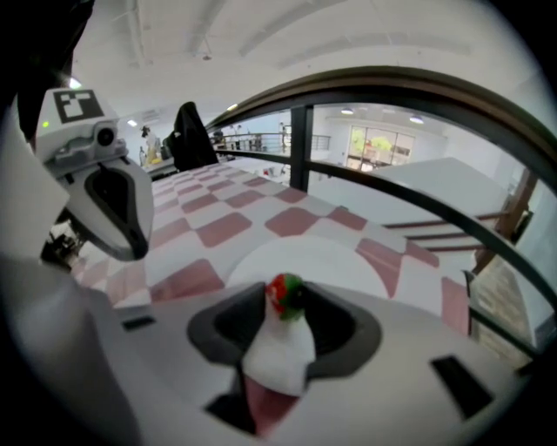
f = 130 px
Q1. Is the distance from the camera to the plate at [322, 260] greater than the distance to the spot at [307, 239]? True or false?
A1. false

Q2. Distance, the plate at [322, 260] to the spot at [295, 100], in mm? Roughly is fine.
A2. 394

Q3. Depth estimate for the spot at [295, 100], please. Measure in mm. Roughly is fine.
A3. 281

